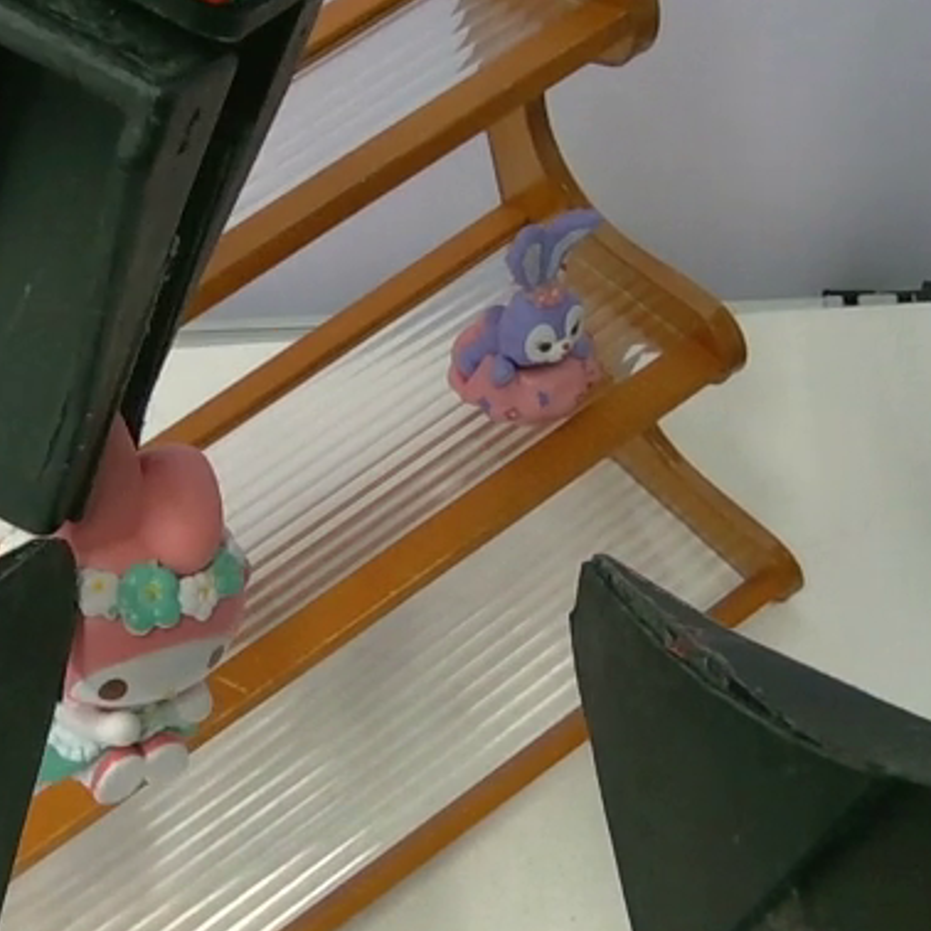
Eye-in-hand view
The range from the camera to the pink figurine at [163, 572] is 16 cm.
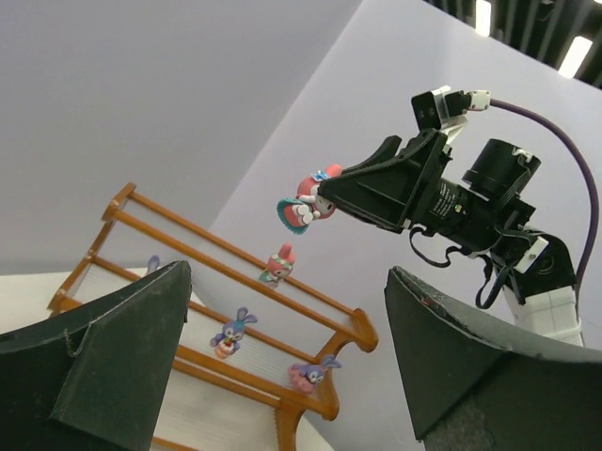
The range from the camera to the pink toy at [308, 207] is 34 cm.
